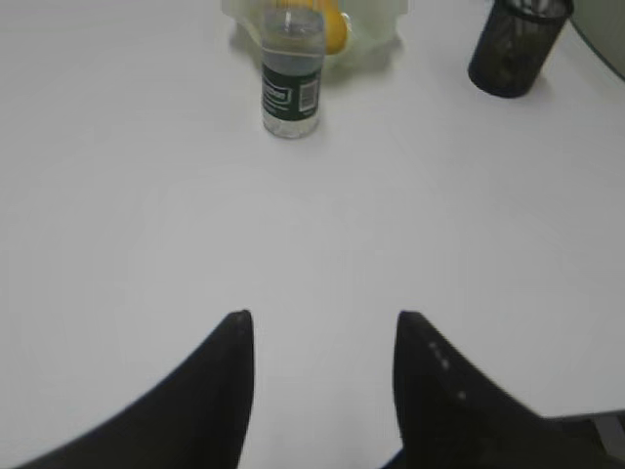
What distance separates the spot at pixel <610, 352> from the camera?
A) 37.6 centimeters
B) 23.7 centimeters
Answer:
A
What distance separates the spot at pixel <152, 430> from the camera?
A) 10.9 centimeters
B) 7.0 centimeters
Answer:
B
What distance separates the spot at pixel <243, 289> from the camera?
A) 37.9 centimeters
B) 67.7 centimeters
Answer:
A
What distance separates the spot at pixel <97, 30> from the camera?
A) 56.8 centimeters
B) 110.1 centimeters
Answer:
A
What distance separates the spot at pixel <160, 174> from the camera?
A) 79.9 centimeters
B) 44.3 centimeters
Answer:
B
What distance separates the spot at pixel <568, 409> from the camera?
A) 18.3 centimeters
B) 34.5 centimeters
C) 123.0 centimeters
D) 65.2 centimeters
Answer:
B
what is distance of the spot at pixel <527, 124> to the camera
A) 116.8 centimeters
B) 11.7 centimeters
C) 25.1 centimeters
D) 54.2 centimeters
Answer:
D
